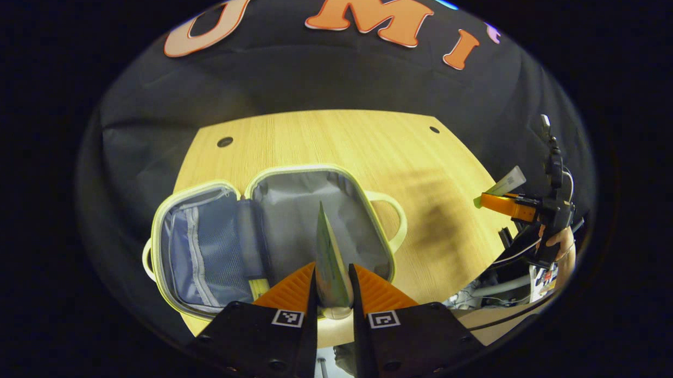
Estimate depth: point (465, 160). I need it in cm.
59.1

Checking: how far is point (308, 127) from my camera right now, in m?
0.545

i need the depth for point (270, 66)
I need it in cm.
37.5

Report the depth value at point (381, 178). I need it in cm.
45.6

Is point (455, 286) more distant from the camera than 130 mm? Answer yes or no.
Yes.

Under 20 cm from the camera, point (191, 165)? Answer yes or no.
No.

